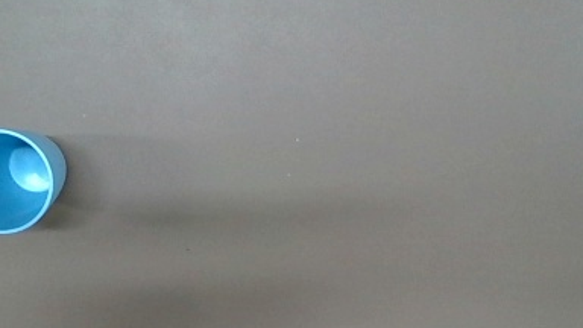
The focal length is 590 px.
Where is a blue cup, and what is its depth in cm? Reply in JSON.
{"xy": [6, 173], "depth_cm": 53.3}
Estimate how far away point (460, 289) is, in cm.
59.9
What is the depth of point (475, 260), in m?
0.594
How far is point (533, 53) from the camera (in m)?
0.558
